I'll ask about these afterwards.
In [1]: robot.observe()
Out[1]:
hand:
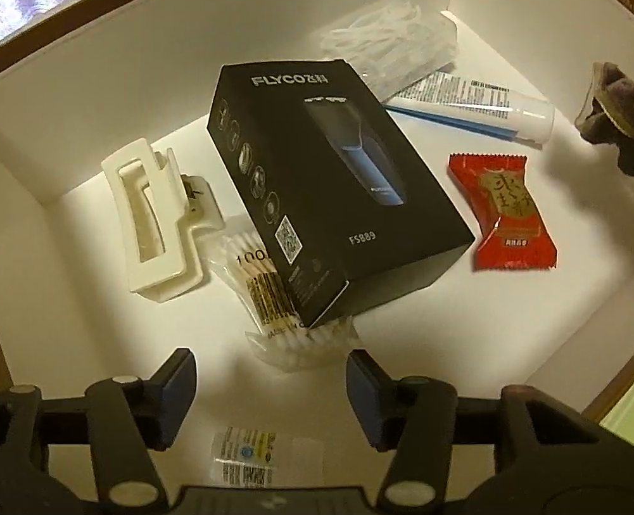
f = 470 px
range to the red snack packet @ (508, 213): 23.6 centimetres
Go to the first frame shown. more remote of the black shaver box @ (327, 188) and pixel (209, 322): pixel (209, 322)
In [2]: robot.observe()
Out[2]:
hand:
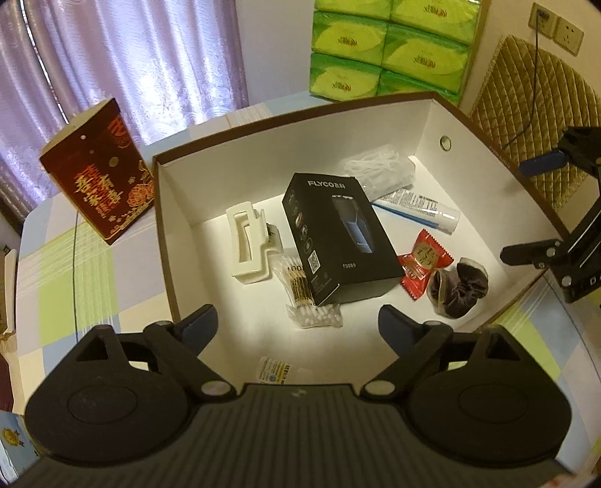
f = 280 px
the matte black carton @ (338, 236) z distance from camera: 24.7 centimetres
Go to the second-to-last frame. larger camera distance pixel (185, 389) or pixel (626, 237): pixel (626, 237)
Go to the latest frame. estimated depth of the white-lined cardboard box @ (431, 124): 32.9 centimetres
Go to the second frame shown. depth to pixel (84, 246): 31.7 centimetres
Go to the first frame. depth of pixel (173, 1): 20.3 centimetres
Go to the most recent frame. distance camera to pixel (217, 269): 30.0 centimetres
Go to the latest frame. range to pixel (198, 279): 26.3 centimetres
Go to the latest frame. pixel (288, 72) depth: 82.1 centimetres
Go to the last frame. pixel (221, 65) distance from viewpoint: 105.7 centimetres
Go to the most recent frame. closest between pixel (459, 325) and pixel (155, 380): pixel (155, 380)
